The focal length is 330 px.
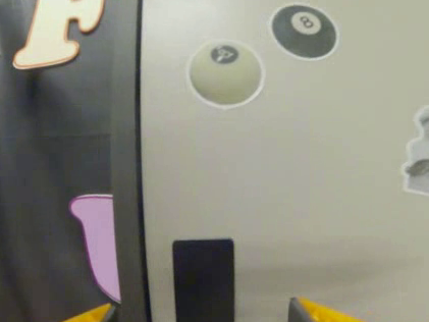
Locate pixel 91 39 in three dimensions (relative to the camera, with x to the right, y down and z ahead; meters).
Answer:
(-0.232, -0.269, 0.568)

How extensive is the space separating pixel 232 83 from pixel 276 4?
2.61 inches

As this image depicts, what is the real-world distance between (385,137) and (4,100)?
647 millimetres

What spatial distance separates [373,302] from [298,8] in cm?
19.9

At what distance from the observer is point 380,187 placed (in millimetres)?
165

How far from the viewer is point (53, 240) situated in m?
0.521

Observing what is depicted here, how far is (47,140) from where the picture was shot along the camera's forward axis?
1.789 ft

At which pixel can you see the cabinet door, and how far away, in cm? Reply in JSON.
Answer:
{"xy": [358, 203], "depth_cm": 16.4}

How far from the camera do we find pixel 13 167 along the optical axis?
536 mm

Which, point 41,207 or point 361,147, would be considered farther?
point 41,207

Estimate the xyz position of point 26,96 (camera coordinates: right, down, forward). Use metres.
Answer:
(-0.358, -0.146, 0.556)

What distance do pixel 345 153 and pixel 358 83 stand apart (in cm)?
4.7

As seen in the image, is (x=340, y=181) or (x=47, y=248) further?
(x=47, y=248)

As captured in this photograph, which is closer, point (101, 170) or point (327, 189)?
point (327, 189)

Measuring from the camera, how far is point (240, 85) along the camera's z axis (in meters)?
0.171

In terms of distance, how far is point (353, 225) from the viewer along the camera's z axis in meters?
0.163

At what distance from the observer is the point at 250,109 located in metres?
0.169

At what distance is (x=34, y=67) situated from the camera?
564 millimetres
